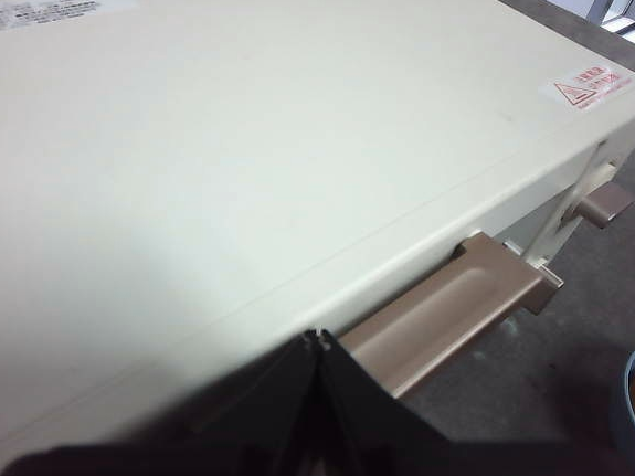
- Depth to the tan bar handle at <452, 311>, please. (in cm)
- 16.1 cm
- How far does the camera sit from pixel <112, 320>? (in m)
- 0.133 m
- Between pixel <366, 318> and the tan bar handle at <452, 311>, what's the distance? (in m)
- 0.028 m
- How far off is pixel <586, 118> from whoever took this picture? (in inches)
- 8.9 in
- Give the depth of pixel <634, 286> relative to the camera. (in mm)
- 445 mm
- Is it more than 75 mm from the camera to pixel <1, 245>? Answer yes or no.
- yes
